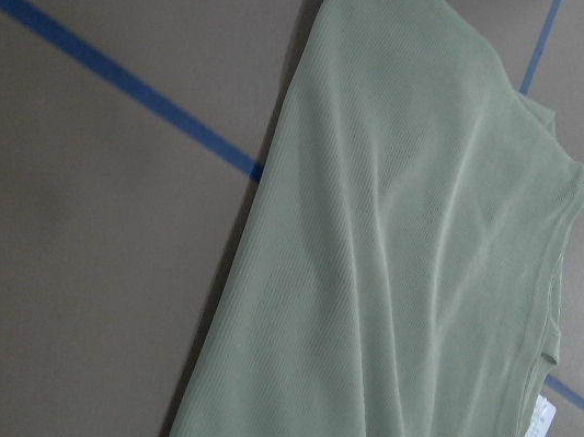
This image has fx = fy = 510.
how far behind the spot at (0, 250), depth-wise, is the spot at (409, 272)? 13.8 cm.
How much distance separates the camera from the spot at (435, 328)? 36.7 cm.
Is the distance from the camera to the spot at (358, 139) smaller than the distance from the camera to the spot at (484, 131)? Answer yes or no. Yes.
